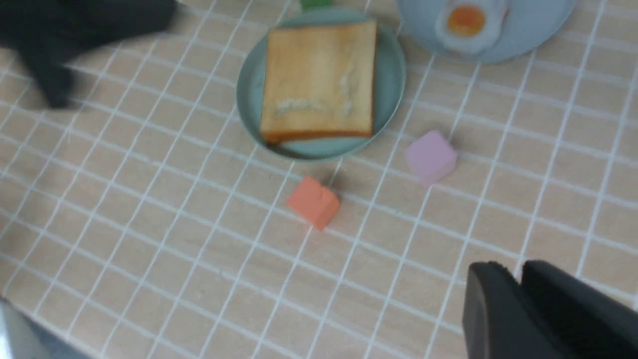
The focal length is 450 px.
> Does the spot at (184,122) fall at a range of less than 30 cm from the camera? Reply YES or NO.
NO
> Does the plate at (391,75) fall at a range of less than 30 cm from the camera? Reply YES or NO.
NO
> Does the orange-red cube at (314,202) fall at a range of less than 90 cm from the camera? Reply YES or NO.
YES
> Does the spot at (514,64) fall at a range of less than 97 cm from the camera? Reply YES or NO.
YES
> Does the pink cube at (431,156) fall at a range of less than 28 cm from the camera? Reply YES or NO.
NO
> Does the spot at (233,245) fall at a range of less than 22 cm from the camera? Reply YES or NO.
NO
